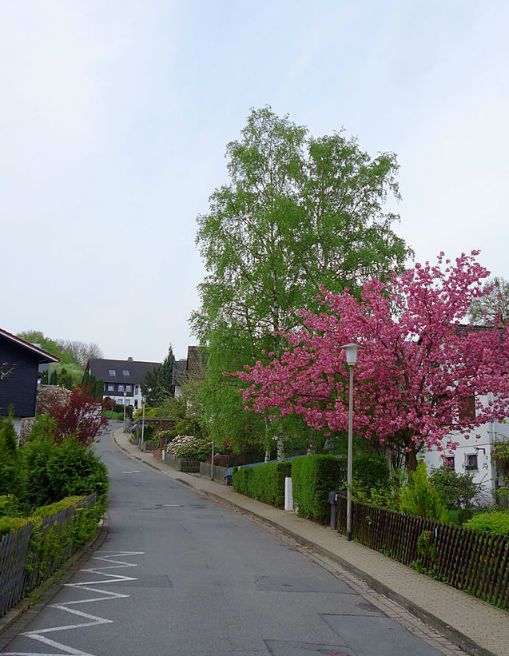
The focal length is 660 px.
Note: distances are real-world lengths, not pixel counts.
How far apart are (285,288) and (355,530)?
1207 centimetres

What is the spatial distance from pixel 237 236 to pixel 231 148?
4163 millimetres

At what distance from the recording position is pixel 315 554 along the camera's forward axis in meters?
14.5

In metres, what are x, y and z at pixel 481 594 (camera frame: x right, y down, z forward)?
(3.32, 3.89, 9.56)

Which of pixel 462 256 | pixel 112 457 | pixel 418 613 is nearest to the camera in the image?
pixel 418 613

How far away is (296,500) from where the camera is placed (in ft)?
73.4

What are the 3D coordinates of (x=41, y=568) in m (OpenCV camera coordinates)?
(-3.07, 3.46, 9.39)

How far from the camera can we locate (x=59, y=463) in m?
17.0

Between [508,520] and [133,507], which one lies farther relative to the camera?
[133,507]

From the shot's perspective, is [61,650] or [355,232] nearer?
[61,650]

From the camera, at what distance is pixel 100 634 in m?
7.05

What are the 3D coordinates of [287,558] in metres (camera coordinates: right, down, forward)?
(0.69, 4.83, 13.67)

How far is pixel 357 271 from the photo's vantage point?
85.6ft

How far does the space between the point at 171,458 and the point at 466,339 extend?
37692 millimetres

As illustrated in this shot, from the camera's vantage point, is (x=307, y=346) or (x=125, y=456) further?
(x=125, y=456)

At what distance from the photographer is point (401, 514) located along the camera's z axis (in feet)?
42.8

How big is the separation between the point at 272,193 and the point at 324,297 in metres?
6.13

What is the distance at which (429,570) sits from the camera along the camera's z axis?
1137 cm

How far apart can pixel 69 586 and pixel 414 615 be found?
5116 mm

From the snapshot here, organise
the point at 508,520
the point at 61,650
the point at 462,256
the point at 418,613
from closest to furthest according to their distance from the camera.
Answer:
the point at 61,650 → the point at 418,613 → the point at 508,520 → the point at 462,256

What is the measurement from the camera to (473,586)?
9.80m

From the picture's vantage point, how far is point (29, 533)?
8.76 metres

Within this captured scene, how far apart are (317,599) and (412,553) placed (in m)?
3.37
